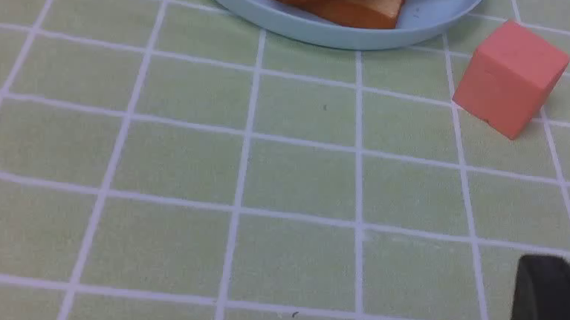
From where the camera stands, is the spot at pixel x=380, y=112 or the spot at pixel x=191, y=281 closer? The spot at pixel x=191, y=281.
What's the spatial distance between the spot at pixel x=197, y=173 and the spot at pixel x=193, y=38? 8.6 centimetres.
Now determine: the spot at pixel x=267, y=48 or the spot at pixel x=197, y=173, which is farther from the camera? The spot at pixel x=267, y=48.
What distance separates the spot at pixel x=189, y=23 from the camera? 34.0 centimetres.
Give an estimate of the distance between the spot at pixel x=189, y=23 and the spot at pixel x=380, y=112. 10.6 centimetres.
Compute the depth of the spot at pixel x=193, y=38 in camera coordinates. 33.3 centimetres.
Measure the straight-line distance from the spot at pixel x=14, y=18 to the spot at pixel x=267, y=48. 11.5 centimetres.
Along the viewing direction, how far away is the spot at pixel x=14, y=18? 32.0 centimetres.
